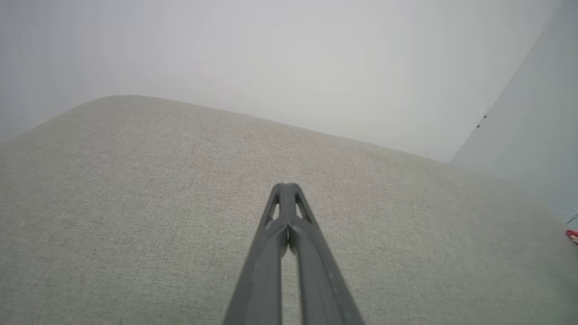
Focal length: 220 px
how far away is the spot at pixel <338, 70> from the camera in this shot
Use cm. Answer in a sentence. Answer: The camera is separated from the spot at pixel <338, 70> by 61.3 cm.
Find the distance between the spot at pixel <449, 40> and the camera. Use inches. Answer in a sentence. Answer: The spot at pixel <449, 40> lies at roughly 23.1 in from the camera.
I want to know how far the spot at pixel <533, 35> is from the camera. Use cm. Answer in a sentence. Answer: In this image, the depth of the spot at pixel <533, 35> is roughly 58.9 cm.
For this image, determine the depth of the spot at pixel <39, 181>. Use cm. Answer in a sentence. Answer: The camera sees the spot at pixel <39, 181> at a depth of 22.9 cm.
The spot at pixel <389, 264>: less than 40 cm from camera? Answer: yes
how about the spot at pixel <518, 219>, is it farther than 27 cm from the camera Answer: yes
